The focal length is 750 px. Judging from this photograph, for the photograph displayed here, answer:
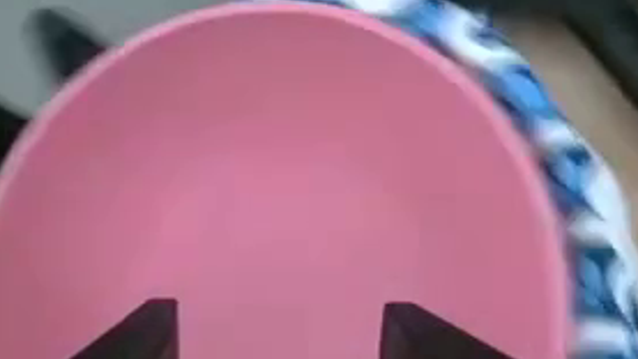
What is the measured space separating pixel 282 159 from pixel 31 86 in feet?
4.391

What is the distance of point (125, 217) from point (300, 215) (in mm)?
51

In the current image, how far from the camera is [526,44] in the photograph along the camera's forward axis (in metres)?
0.285

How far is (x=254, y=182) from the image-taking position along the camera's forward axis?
0.220 m

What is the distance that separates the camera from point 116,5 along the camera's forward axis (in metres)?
1.425

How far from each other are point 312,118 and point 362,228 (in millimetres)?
34

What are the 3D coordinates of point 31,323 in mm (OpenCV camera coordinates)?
(-80, 40, 200)

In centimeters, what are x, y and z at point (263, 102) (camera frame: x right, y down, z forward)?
(-1.6, -2.1, 20.9)

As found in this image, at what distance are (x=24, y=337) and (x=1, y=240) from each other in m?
0.028

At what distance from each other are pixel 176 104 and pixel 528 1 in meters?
0.131

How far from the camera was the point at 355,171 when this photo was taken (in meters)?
0.213

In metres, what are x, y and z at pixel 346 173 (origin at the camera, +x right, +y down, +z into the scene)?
(0.007, -0.001, 0.215)

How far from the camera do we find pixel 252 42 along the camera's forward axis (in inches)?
7.73

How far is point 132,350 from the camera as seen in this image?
0.273ft

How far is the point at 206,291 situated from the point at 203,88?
0.061m

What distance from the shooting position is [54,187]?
20.4 centimetres

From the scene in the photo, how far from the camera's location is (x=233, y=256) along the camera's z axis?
0.223m

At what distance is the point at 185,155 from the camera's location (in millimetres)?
216
